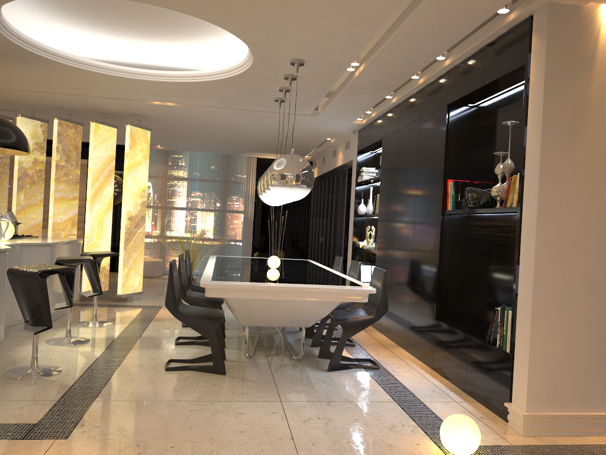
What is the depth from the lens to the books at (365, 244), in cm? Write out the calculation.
Edges: (355, 244), (375, 243)
Actual span across the line of sight ≈ 27.6 cm
Span in the image = √((375 - 355)² + (244 - 243)²) = 20 px
Focal length ≈ 520 px
Depth = focal length · actual span / span in the image = 520 · 27.6 / 20 = 717.6 cm
